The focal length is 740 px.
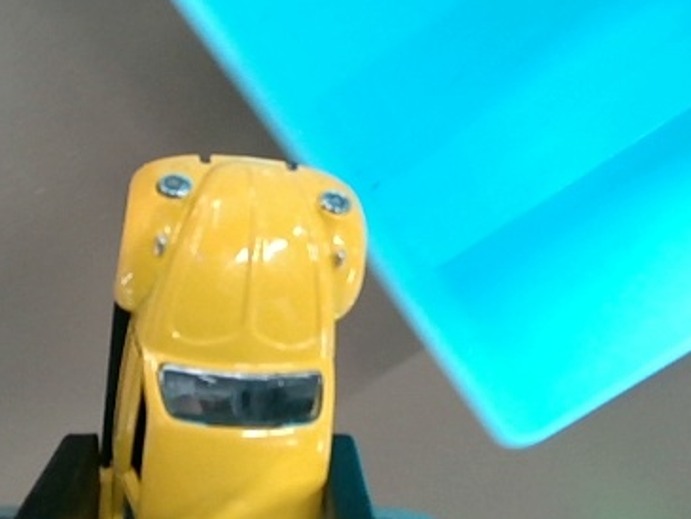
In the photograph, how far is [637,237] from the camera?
0.315m

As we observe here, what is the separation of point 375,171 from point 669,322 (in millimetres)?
126

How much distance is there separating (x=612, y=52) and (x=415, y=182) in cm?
9.9

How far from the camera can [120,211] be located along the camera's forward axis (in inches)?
11.63

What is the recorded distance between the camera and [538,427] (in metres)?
0.283

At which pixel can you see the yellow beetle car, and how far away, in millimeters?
(230, 398), 125 millimeters

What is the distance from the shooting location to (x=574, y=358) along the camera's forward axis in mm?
293

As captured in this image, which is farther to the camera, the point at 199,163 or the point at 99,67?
the point at 99,67

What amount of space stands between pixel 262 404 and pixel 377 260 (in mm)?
99

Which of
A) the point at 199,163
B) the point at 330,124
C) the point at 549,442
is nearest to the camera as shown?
the point at 199,163

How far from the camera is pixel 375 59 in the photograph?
0.291 meters

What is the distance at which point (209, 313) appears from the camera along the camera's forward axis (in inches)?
4.89

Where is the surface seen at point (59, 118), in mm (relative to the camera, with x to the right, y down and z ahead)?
(-109, -54, 267)

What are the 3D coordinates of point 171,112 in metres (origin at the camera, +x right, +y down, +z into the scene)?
(-0.068, -0.058, 0.279)

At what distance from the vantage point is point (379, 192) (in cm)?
32.6

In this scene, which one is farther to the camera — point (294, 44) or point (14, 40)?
point (294, 44)

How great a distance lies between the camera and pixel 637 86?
1.091 feet
